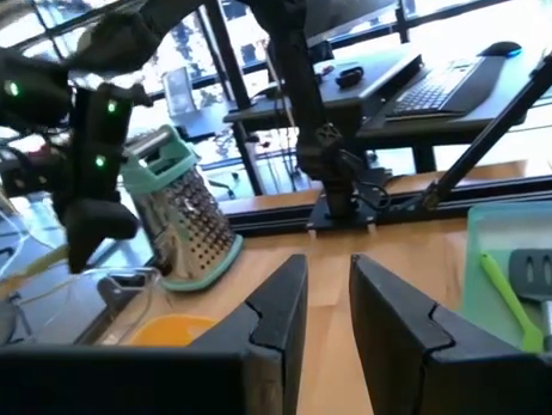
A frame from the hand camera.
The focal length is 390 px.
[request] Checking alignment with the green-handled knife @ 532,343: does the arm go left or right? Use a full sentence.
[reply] Relative to the end effector, the green-handled knife @ 532,343 falls on the right.
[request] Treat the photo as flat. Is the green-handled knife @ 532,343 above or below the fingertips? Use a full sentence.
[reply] The green-handled knife @ 532,343 appears below the fingertips in the photo.
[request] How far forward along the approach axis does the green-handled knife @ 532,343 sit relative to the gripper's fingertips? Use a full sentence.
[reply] The forward distance from the fingertips along the tool axis to the green-handled knife @ 532,343 is 22 cm.
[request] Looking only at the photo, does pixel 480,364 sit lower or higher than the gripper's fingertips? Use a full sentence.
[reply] In the photo, pixel 480,364 appears lower than the gripper's fingertips.
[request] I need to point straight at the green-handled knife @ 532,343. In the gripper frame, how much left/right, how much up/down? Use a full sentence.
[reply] To center the green-handled knife @ 532,343 on the tool axis, the gripper moves 23 cm to the right and 21 cm down.
